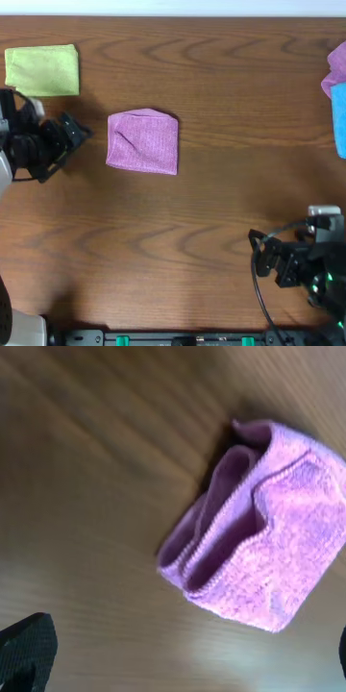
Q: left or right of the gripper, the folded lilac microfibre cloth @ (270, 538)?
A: right
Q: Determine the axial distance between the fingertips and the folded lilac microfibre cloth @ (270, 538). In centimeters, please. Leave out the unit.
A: 8.2
